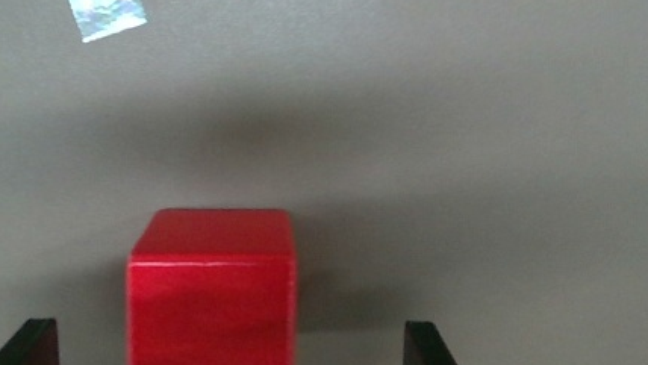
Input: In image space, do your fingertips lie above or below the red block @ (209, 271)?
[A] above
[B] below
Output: B
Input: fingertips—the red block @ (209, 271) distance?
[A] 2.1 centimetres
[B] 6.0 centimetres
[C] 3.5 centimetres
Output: A
